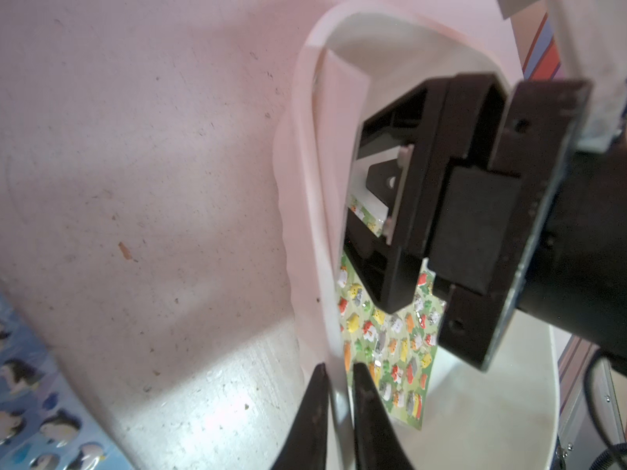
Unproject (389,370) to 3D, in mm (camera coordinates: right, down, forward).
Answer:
(52, 85, 174)

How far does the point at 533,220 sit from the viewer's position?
0.07 meters

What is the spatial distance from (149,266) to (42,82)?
0.07 m

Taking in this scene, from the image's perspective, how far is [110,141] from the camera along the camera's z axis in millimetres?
116

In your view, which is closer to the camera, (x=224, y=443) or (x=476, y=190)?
(x=476, y=190)

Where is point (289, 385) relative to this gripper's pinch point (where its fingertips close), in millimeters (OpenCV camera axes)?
(-22, 27, 50)

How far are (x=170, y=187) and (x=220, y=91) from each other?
0.05 m

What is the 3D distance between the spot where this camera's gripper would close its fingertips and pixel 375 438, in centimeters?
3.4

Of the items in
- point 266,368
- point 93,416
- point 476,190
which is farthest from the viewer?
point 266,368

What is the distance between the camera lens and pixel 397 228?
96mm

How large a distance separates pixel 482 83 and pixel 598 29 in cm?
3.4

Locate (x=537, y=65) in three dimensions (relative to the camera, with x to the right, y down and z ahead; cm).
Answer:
(30.2, -21.5, 32.4)

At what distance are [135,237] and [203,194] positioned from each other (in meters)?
0.03

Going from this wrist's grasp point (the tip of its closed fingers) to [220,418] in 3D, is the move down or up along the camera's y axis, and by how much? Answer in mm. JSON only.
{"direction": "down", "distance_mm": 33}

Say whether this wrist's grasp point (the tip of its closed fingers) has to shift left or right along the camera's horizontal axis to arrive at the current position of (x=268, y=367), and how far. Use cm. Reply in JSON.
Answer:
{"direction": "left", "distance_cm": 3.2}

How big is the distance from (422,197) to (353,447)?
80 mm

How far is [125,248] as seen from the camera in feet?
0.38

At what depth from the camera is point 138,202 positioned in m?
0.12

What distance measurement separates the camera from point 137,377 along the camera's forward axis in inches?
4.62

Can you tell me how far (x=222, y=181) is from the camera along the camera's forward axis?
134 millimetres

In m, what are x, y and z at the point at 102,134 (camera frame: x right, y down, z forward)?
(-0.085, -0.038, 0.115)

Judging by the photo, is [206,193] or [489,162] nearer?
[489,162]

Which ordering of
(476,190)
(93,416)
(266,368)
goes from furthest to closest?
(266,368), (93,416), (476,190)

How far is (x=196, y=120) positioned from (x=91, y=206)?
0.179 ft

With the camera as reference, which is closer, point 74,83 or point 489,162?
point 489,162

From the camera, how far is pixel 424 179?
0.290 feet

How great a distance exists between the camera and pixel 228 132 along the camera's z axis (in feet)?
0.45
